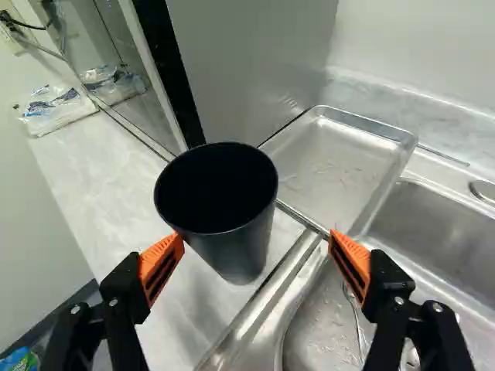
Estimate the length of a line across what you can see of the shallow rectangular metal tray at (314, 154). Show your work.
True size ≈ 22.4 cm
Opposite edges: (275, 134), (387, 193)
Apparent size = √((387 - 275)² + (193 - 134)²) = 127 px
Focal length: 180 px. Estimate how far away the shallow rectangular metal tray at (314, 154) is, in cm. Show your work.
Distance from the camera = focal length · true size / apparent size = 180 · 22.4 / 127 = 31.7 cm
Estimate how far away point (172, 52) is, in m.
0.16
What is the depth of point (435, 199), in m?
0.32
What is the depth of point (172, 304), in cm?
21.7
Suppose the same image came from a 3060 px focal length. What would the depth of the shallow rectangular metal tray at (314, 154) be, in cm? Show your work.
Distance from the camera = focal length · true size / apparent size = 3060 · 22.4 / 127 = 539.7 cm
